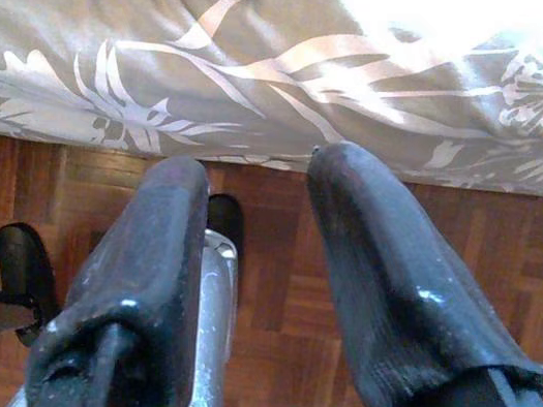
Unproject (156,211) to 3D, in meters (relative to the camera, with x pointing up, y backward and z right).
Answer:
(-0.001, -0.066, -0.019)

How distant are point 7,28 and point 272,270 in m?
0.515

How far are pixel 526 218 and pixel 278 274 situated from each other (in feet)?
1.394

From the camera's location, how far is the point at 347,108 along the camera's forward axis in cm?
28.9

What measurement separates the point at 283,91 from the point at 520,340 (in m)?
0.721

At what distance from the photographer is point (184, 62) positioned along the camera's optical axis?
0.262 m

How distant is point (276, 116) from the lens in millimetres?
304

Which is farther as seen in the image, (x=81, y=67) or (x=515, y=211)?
(x=515, y=211)

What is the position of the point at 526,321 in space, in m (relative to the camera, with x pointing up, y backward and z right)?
(-0.211, -0.744, 0.452)

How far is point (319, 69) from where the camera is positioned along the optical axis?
0.260 meters

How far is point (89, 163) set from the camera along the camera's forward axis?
64.3cm

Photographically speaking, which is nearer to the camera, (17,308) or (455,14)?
(455,14)

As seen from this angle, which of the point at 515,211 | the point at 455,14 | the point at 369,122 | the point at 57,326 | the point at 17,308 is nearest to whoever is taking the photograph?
the point at 57,326

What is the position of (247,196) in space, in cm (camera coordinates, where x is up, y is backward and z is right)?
(0.9, -66.7, -4.0)

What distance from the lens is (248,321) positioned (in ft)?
2.298

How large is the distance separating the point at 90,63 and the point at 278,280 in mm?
495

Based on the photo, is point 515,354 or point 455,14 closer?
point 515,354

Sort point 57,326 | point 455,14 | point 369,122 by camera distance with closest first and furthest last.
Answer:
1. point 57,326
2. point 455,14
3. point 369,122

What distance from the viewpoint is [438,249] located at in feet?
0.215

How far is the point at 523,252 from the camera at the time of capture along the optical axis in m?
0.718

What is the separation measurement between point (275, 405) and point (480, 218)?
0.488 metres

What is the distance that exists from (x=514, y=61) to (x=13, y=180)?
684 millimetres

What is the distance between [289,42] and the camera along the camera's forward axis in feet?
0.814
